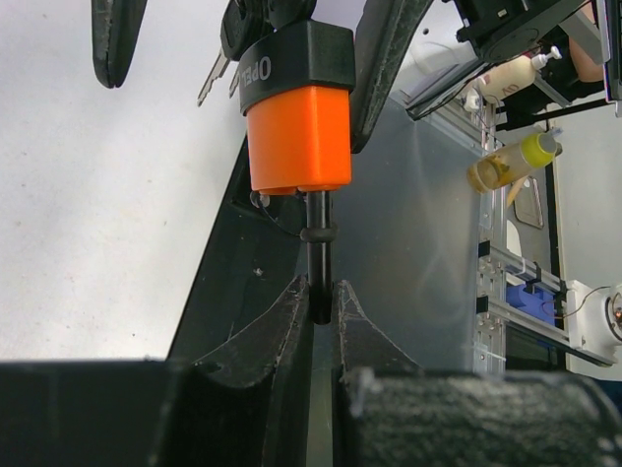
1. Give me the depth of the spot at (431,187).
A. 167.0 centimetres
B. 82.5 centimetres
B
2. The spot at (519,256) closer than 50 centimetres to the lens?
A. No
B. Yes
A
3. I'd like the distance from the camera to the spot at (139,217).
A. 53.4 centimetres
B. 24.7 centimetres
A
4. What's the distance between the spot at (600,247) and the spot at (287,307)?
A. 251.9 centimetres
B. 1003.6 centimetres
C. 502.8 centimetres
A
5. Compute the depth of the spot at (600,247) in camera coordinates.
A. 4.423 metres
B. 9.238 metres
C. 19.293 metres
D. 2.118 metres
D
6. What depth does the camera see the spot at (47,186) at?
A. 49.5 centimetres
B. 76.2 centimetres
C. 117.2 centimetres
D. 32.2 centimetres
A
